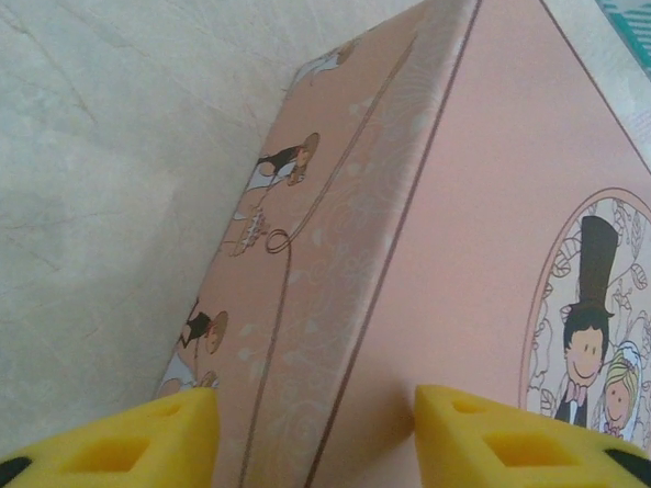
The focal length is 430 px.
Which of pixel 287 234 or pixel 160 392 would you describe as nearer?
pixel 287 234

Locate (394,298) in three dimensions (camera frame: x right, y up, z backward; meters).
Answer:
(0.014, -0.011, -0.087)

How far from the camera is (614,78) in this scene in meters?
0.347

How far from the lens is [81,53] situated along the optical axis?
0.416 ft

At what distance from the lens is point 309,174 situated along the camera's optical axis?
121 millimetres

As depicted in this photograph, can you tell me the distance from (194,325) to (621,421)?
0.513 feet

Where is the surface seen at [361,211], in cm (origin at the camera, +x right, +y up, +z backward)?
(0.8, 0.7, -9.4)

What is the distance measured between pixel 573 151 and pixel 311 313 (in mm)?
94

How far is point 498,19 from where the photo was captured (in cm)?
10.4

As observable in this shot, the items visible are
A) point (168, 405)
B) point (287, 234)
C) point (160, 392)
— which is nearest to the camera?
point (168, 405)

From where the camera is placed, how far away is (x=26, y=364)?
12.1 cm

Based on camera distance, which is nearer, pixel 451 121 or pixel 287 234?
pixel 451 121

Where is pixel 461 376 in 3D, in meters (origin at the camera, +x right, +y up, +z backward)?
(0.032, -0.031, -0.101)

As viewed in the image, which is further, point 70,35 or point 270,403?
point 70,35

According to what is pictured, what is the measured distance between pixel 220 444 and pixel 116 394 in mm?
59

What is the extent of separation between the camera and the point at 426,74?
9.8 centimetres

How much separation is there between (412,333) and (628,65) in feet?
1.293

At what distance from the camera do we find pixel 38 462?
60mm

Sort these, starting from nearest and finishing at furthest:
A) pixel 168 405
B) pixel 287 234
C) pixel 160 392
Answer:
pixel 168 405, pixel 287 234, pixel 160 392

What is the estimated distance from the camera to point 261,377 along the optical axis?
9.6 cm

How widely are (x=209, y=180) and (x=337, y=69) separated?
0.058 m

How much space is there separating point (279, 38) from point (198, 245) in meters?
0.086

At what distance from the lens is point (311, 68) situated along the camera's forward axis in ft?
0.527
